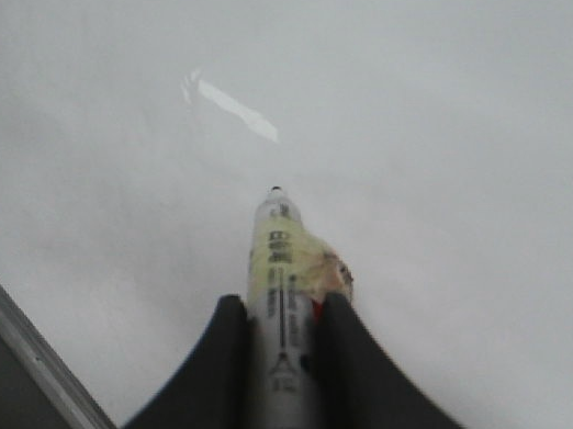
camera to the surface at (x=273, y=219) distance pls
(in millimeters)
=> 154 mm
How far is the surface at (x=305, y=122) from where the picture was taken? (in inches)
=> 8.3 in
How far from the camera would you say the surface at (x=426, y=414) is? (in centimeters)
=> 7.4 cm
